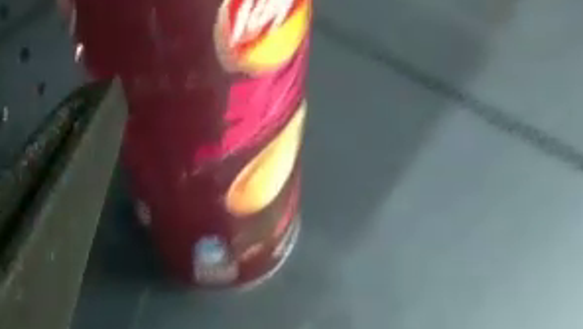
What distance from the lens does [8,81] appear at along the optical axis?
0.30 meters

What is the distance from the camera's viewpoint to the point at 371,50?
1.072 feet

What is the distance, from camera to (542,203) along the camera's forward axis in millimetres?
285

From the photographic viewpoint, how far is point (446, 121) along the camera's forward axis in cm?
30.7

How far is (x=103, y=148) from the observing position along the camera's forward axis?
0.378 ft

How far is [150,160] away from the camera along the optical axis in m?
0.16

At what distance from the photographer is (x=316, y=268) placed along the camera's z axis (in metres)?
0.26

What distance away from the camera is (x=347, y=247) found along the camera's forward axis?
270mm

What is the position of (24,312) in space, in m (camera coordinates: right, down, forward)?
(-0.034, 0.019, 0.085)

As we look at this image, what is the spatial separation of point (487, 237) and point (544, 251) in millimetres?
25

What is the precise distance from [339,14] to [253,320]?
0.551 ft

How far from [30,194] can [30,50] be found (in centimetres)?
23.0

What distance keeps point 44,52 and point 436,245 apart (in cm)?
20.0

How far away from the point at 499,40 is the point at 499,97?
3.9 cm

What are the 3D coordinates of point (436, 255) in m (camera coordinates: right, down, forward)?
(0.060, 0.038, 0.270)

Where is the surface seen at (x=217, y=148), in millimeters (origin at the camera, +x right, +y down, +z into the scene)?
(-17, -4, 150)

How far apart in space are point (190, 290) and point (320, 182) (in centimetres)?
7.2

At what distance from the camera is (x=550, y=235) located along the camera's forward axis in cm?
27.7
